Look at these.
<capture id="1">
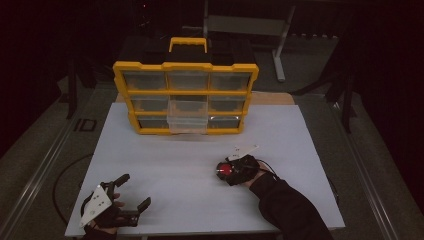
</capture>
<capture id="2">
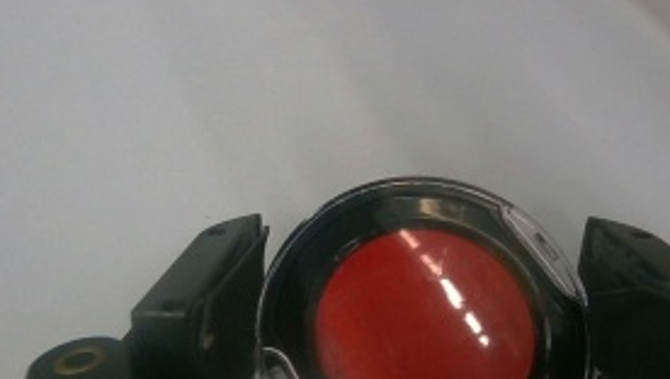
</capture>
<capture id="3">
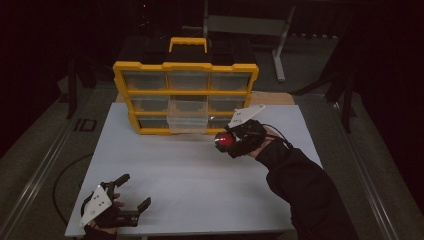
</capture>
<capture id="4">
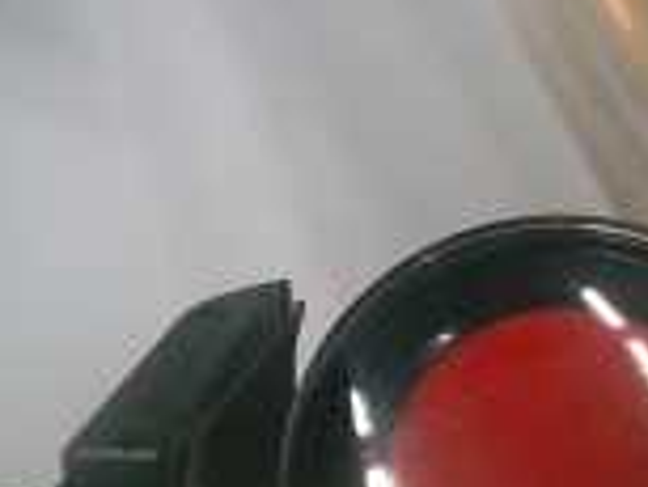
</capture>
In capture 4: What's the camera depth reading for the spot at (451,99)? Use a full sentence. The range from the camera to the spot at (451,99) is 13.5 inches.
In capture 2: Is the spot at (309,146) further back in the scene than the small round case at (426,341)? Yep
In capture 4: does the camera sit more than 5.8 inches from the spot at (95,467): Nope
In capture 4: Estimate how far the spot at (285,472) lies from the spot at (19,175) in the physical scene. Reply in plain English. Straight-line distance, the spot at (19,175) to the spot at (285,472): 10.5 inches.
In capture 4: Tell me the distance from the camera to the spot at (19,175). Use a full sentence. The image puts the spot at (19,175) at a depth of 13.1 inches.
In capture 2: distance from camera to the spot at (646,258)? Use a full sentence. The spot at (646,258) appears at a camera distance of 2.9 inches.
